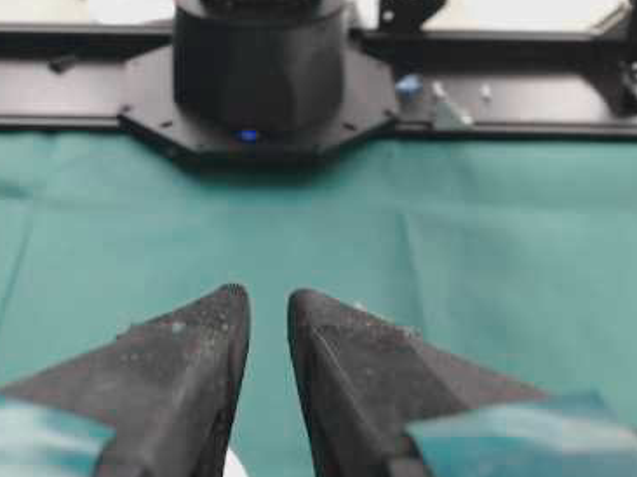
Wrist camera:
How far is the surface at (359,82) from where the picture was taken?
Options: 84 cm | 123 cm
84 cm
How far is the surface at (237,148) from where the picture was taken?
Options: 162 cm | 739 cm | 76 cm | 346 cm
76 cm
How far is the surface at (594,255) from where the picture was taken?
Options: 71 cm | 21 cm | 39 cm
71 cm
How far is the surface at (566,86) from where the picture was taken?
Options: 27 cm | 91 cm | 49 cm | 14 cm
91 cm
How far is the surface at (93,183) from where the picture was taken?
Options: 76 cm | 50 cm
76 cm
How far is the surface at (136,305) from where the picture was taken?
Options: 42 cm | 28 cm | 64 cm
64 cm
